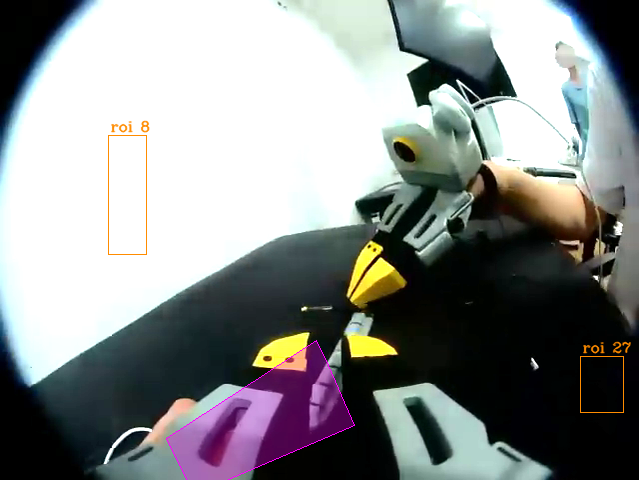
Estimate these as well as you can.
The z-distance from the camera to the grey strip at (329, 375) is 12.0 cm.
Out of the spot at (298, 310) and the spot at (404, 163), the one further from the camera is the spot at (298, 310).
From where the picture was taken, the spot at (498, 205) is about 17.2 cm away.
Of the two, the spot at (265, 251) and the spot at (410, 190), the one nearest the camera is the spot at (410, 190).
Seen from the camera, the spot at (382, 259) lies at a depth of 16.7 cm.
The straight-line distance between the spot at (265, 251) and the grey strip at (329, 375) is 46.6 cm.
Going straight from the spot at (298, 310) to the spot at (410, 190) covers 17.7 cm.
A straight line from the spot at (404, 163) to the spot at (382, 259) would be 8.6 cm long.
